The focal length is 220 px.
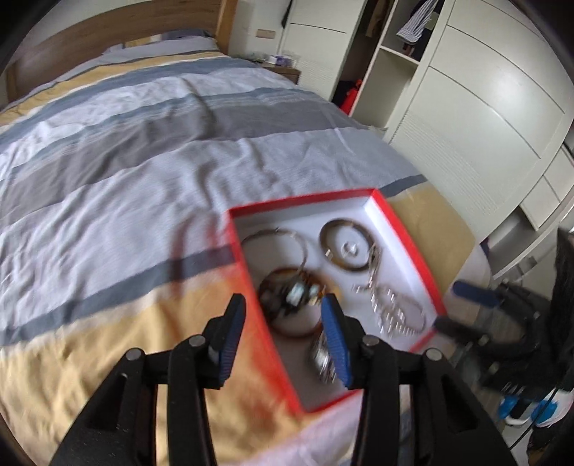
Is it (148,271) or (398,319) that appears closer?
(148,271)

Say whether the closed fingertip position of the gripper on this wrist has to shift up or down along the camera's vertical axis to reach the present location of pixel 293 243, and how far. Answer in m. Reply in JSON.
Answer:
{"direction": "up", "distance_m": 0.032}

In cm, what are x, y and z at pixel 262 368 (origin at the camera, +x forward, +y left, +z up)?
(16.8, 1.9, -11.1)

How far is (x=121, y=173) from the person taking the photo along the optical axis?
244mm

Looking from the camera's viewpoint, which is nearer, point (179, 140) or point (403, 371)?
point (403, 371)

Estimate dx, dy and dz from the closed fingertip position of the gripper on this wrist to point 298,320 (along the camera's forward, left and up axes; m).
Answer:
(0.070, -0.014, -0.041)

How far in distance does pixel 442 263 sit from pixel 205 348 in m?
0.35

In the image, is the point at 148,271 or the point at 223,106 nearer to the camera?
the point at 148,271

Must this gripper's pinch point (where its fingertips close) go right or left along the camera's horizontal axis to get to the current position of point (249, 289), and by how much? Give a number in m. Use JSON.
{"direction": "left", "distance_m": 0.028}

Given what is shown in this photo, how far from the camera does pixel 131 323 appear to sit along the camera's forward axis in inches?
6.11

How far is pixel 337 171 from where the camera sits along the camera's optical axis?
331 mm

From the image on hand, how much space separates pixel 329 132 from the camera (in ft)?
1.37

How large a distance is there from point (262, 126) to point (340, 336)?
40.0 cm

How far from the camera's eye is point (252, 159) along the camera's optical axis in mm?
306

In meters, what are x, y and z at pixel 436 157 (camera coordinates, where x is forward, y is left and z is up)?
(0.852, -0.763, 0.422)

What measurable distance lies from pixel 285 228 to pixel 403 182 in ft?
0.90

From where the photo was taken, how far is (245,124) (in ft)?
1.22

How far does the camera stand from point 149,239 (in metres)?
0.20

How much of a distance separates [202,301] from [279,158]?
237 millimetres

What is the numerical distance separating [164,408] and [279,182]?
0.963ft

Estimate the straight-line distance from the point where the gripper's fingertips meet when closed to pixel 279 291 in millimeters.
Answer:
74

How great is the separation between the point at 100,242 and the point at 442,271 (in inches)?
18.29

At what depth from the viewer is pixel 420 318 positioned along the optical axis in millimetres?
230

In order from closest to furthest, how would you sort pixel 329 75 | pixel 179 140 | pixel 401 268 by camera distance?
1. pixel 401 268
2. pixel 179 140
3. pixel 329 75

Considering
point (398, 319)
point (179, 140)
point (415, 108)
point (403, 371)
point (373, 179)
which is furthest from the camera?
point (415, 108)

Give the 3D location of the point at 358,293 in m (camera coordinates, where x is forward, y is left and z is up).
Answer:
(0.235, -0.085, -0.058)

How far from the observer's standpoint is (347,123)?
47.0 cm
